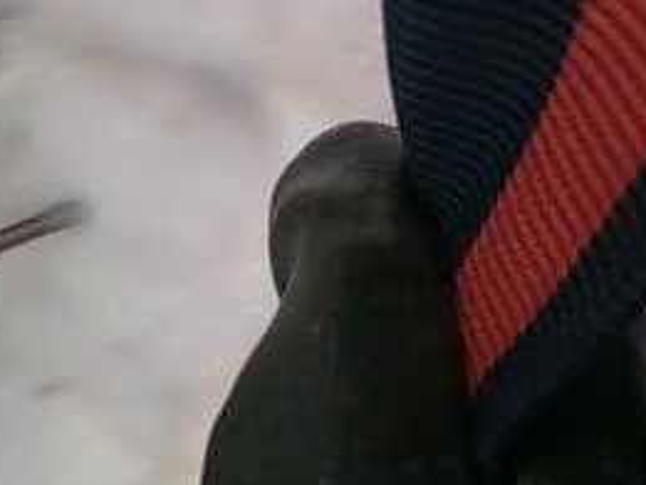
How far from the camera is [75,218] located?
3.171ft

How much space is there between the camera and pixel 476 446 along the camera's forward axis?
2.60 inches

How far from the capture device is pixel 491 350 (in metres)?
0.070

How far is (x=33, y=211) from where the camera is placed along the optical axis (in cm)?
99.9

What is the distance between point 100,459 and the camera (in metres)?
0.971

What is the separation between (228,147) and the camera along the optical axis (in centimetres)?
87.3

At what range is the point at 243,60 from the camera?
0.860 m

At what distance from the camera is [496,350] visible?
2.73 inches
